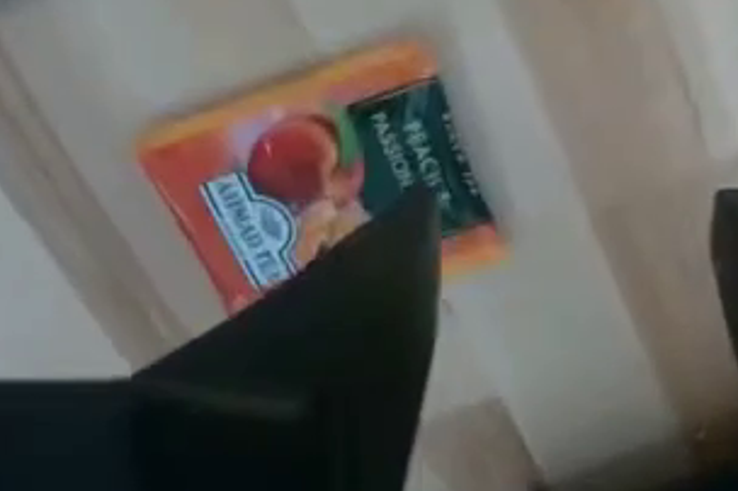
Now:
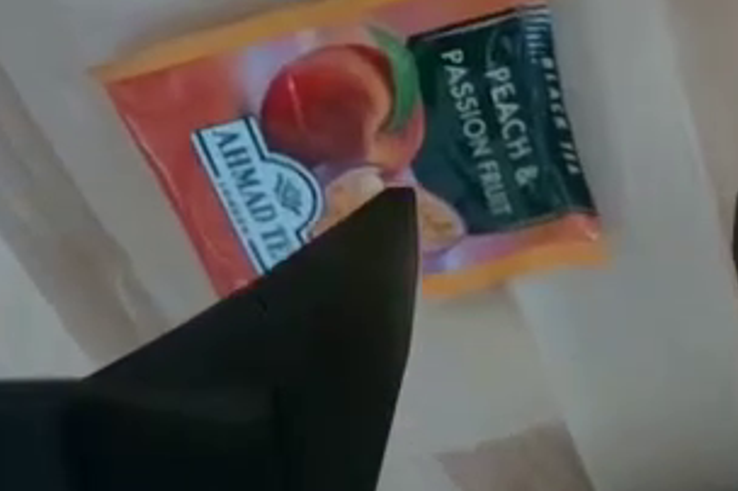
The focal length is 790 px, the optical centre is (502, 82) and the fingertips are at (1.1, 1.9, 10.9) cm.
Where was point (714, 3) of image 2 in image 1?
[560, 58]
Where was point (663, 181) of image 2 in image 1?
[544, 196]
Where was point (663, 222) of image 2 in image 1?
[548, 228]
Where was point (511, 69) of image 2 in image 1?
[421, 122]
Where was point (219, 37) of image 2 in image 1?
[217, 115]
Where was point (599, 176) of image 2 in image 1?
[493, 195]
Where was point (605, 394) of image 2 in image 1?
[527, 369]
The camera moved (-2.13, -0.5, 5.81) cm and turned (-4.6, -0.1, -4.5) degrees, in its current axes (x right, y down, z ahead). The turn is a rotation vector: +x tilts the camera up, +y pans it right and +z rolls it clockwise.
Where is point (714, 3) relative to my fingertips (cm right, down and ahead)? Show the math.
In image 1: (560, 58)
Lens distortion: small
Without the rotation = (560, 58) rotated by (4.6, 0.1, 4.5) degrees = (566, -1)
Disparity in x = 566 - 714 = -148 px
Pixels from centre = 566 - 502 = 64 px
Depth = (focal length * move right - pixels from centre * move ahead) / disparity = (790 * (-2.13) - 64 * 5.81) / (-148) = (-1682.7 - 371.84) / (-148) = -2054.54 / (-148) = 13.9 cm
Right of the camera = (x - centre x) * depth / focal length = (714 - 502) * 13.9 / 790 = 3.7 cm
Down from the camera = (y - centre y) * depth / focal length = (3 - 82) * 13.9 / 790 = -1.4 cm
From the fingertips = (right, down, depth) - fingertips = (3.7, -1.4, 13.9) - (1.1, 1.9, 10.9) = (2.6, -3.3, 3.0) cm
If I closed now, would that point be between the fingertips? no
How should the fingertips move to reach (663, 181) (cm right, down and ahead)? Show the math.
In image 1: (544, 196)
Lens distortion: small
Without the rotation = (544, 196) rotated by (4.6, 0.1, 4.5) degrees = (539, 135)
Disparity in x = 539 - 663 = -124 px
Pixels from centre = 539 - 502 = 37 px
Depth = (focal length * move right - pixels from centre * move ahead) / disparity = (790 * (-2.13) - 37 * 5.81) / (-124) = (-1682.7 - 214.97) / (-124) = -1897.67 / (-124) = 15.3 cm
Right of the camera = (x - centre x) * depth / focal length = (663 - 502) * 15.3 / 790 = 3.1 cm
Down from the camera = (y - centre y) * depth / focal length = (181 - 82) * 15.3 / 790 = 1.9 cm
From the fingertips = (right, down, depth) - fingertips = (3.1, 1.9, 15.3) - (1.1, 1.9, 10.9) = (2.0, 0.0, 4.4) cm
If I closed now, would that point be between the fingertips? no
